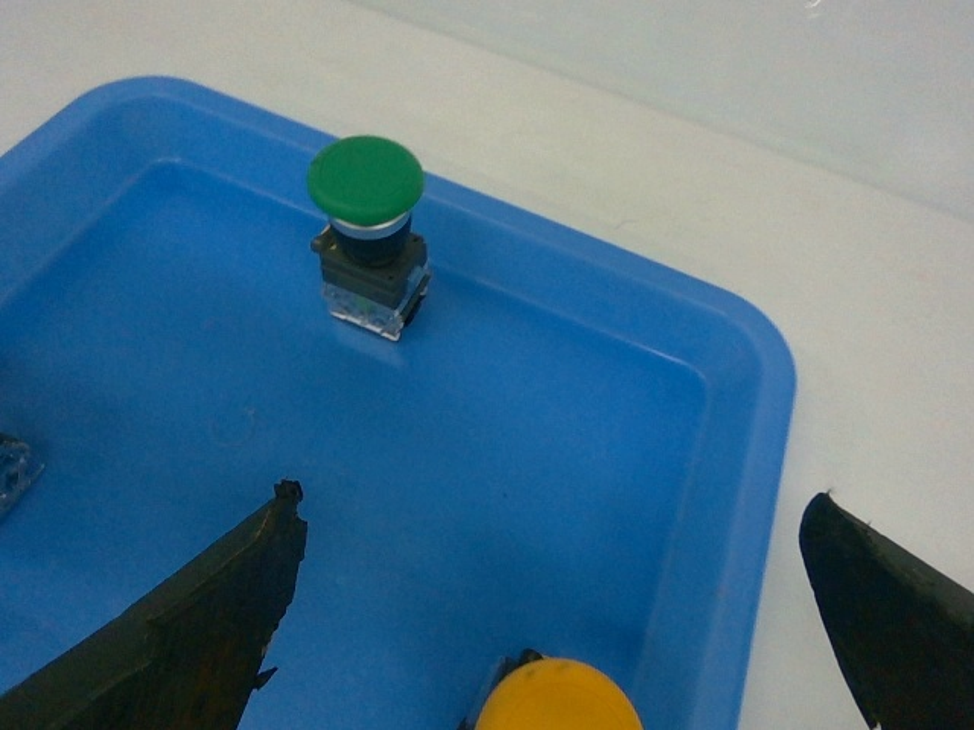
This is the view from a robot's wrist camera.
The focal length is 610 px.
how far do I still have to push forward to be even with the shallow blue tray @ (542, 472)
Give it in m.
0.111
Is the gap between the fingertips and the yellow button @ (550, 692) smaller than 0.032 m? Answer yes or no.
no
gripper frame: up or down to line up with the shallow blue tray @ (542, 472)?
down
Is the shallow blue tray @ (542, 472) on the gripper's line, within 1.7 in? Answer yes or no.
no
